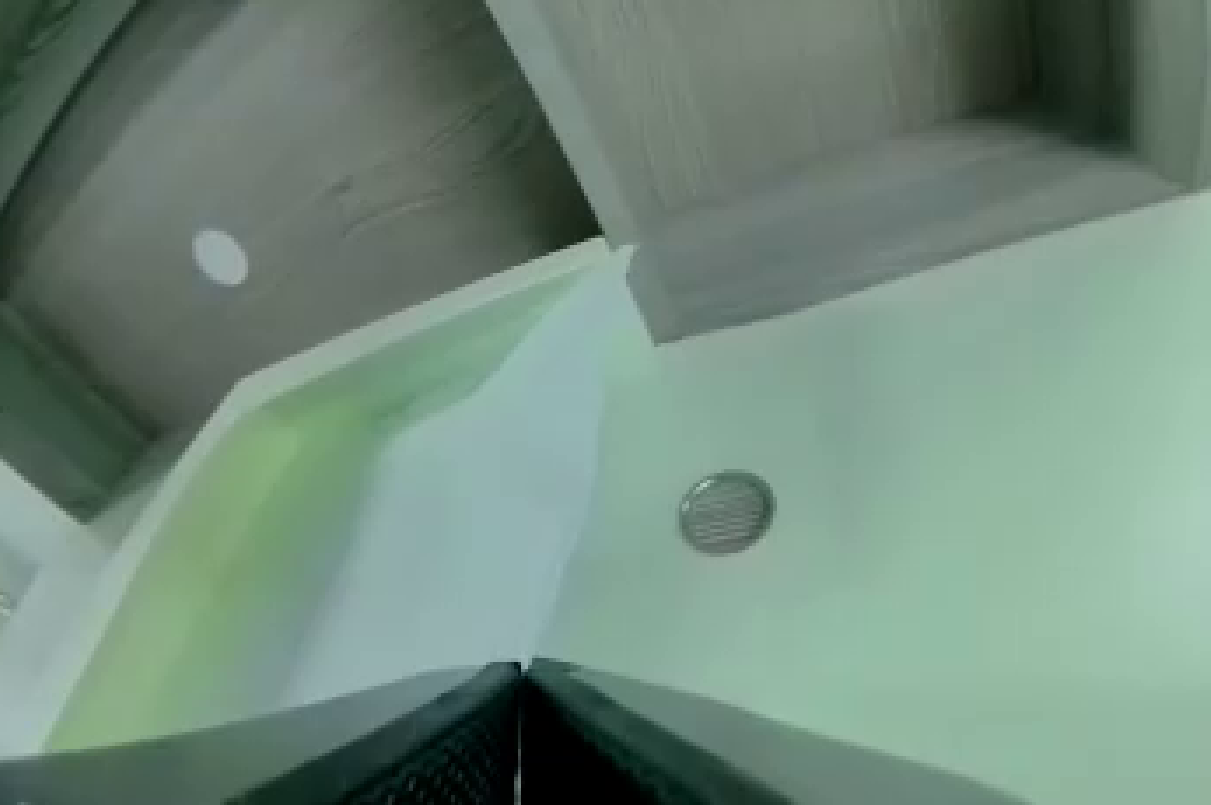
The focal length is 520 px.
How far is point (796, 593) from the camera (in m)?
0.124
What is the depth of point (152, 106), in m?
0.284
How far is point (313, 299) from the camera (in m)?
0.387
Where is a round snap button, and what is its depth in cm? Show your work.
Pixel: (729, 509)
Endpoints: (680, 512), (771, 512)
Size in pixels = 771 - 680 = 91 px
Actual size ~ 2.7 cm
Distance = focal length * actual size / size in pixels = 520 * 2.7 / 91 = 15.4 cm
